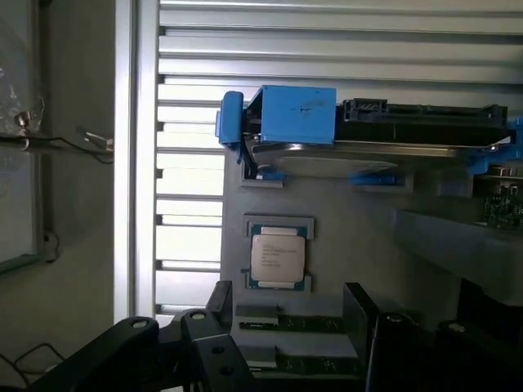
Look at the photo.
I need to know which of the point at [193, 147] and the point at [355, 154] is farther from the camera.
I think the point at [193, 147].
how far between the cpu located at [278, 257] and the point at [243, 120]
About 16.1 centimetres apart.
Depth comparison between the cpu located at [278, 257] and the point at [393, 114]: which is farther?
The farther one is the cpu located at [278, 257].
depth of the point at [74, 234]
It's about 110.8 centimetres away.
